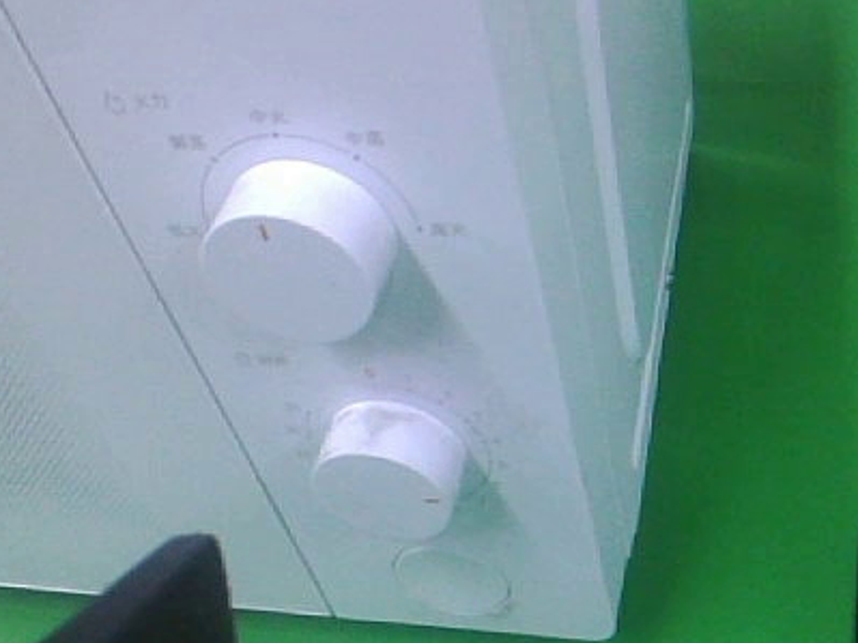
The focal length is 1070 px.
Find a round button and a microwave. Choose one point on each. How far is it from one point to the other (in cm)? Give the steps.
Round button: at (297, 250), depth ≈ 20.7 cm
Microwave: at (263, 158), depth ≈ 21.1 cm
Offset across the image ≈ 2.0 cm
Depth offset = 21.1 - 20.7 = 0.4 cm
Total distance = sqrt(offset across the image^2 + depth offset^2) = sqrt(2.0^2 + 0.4^2) = 2.0 cm
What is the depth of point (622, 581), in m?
0.36
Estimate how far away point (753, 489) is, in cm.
37.8
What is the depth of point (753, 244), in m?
0.47
